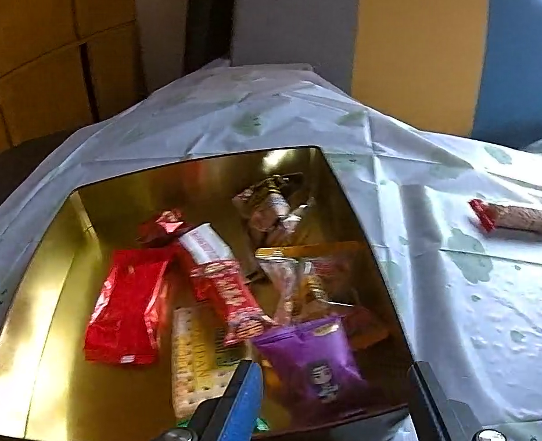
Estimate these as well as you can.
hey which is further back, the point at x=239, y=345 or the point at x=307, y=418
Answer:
The point at x=239, y=345
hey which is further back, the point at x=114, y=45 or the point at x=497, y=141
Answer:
The point at x=114, y=45
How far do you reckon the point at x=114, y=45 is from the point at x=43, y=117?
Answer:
436 mm
